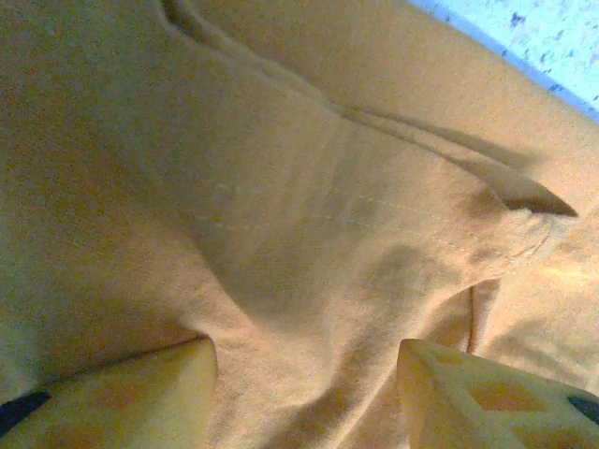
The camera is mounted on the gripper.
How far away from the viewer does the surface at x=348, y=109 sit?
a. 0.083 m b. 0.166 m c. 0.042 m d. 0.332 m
a

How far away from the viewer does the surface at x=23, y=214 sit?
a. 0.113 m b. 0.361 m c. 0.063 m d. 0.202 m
c

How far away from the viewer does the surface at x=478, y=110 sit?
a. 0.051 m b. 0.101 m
b

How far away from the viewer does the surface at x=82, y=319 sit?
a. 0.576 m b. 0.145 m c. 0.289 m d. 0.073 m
d

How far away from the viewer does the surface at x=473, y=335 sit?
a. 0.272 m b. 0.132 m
b

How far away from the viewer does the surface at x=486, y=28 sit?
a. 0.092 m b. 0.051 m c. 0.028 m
a

